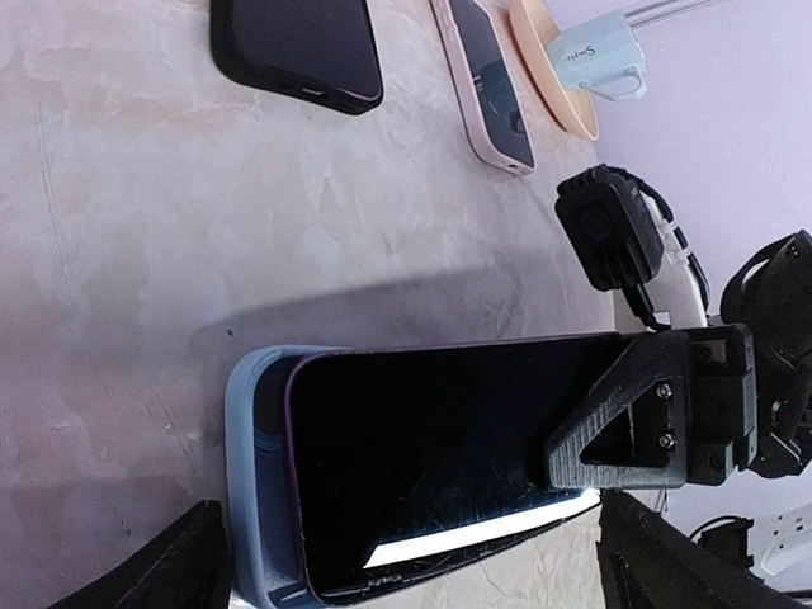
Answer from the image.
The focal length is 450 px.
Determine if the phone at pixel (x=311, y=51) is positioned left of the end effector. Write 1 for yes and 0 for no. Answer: 1
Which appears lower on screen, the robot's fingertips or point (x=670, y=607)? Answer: point (x=670, y=607)
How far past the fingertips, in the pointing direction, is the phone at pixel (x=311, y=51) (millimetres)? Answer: 104 millimeters
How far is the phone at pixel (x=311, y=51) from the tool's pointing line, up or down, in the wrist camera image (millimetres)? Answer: 107 millimeters up
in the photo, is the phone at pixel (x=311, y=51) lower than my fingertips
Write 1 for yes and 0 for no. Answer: 0
